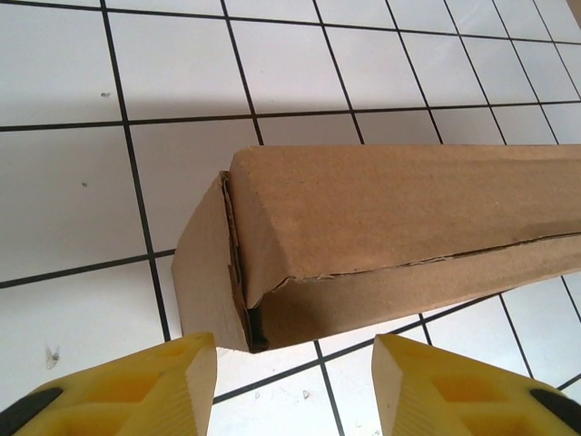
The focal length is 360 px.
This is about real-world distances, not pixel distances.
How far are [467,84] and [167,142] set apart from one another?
1.156 ft

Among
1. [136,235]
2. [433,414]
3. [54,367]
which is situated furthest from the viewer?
[136,235]

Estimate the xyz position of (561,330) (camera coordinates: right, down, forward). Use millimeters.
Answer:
(273, 110, 356)

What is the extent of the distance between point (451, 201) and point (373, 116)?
24.9cm

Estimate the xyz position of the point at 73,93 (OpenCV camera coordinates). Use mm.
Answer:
(-152, -90, 251)

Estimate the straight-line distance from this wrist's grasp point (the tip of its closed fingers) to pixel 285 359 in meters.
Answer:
0.170

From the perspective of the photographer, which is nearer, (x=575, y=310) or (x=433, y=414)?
(x=433, y=414)

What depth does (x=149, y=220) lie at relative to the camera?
245mm

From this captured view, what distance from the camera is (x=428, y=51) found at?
0.411 meters

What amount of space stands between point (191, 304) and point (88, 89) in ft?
0.597

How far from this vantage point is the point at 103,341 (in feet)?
0.705

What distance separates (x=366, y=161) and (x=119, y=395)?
0.094m

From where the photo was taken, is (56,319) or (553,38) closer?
(56,319)

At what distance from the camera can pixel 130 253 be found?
23.5 cm

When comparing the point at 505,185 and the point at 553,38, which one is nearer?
the point at 505,185

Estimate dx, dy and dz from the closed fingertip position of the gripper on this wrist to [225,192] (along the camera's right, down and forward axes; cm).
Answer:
(-2.0, -4.2, 1.0)

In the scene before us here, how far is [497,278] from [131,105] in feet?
0.845

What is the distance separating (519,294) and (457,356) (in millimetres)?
336

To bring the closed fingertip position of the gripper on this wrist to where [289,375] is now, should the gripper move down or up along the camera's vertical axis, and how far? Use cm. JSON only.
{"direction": "down", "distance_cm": 7.4}

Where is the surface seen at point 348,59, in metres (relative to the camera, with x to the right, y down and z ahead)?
(0.060, -0.161, 0.359)

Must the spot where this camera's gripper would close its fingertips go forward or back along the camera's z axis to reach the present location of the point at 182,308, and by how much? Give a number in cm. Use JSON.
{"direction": "forward", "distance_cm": 11.9}

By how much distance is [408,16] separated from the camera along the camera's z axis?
1.366 ft

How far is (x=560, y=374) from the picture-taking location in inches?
13.29

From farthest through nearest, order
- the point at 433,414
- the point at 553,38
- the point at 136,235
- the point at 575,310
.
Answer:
the point at 553,38
the point at 575,310
the point at 136,235
the point at 433,414

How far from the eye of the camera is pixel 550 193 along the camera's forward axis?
0.485ft

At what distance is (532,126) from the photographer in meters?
0.443

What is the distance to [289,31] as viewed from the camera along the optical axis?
13.45 inches
